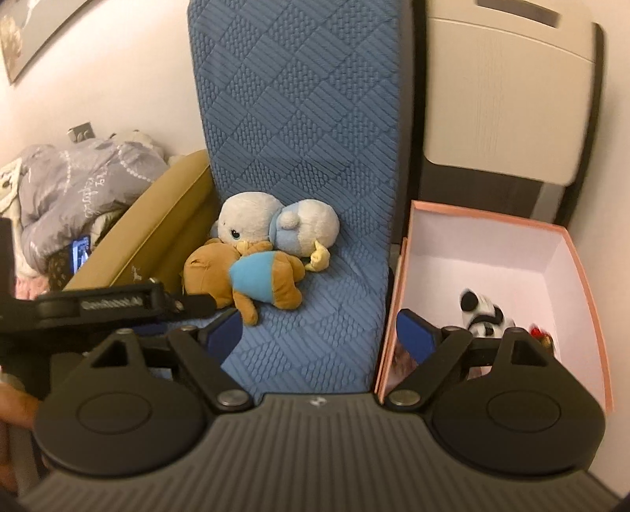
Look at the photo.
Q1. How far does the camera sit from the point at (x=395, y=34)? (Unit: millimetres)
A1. 301 mm.

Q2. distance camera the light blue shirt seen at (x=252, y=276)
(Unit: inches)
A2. 17.2 in.

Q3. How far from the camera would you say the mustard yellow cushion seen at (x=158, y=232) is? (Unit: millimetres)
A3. 444 mm.

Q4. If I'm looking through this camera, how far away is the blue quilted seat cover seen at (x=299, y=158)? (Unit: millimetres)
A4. 472 mm.

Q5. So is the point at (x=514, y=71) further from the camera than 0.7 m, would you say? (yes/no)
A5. No.

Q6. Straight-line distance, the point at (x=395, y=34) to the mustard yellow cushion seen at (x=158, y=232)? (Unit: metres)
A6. 0.486 m.

